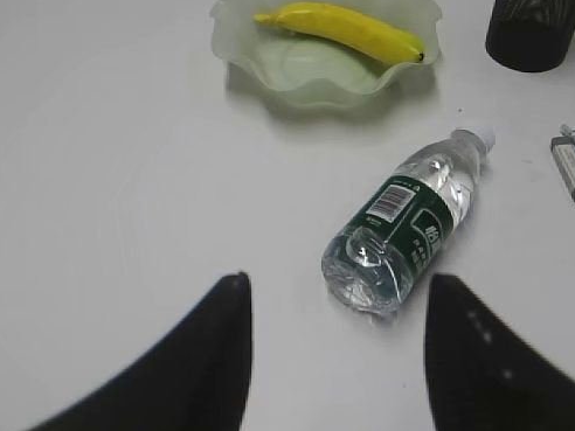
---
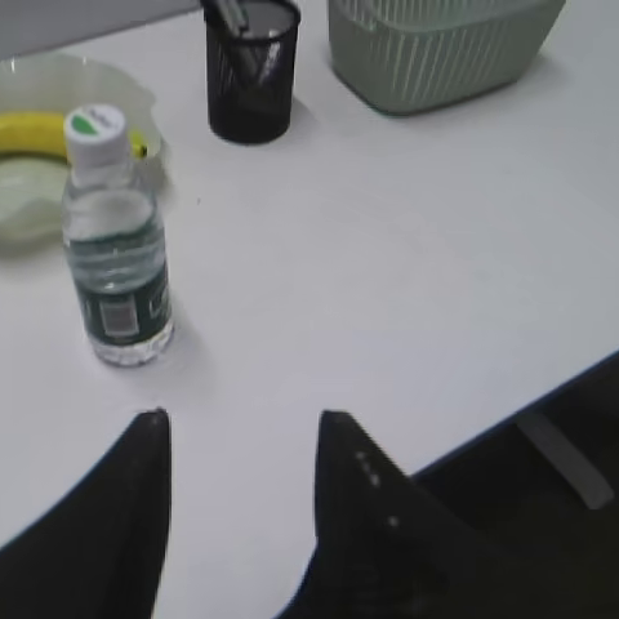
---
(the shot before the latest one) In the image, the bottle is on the right.
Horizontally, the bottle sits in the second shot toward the left.
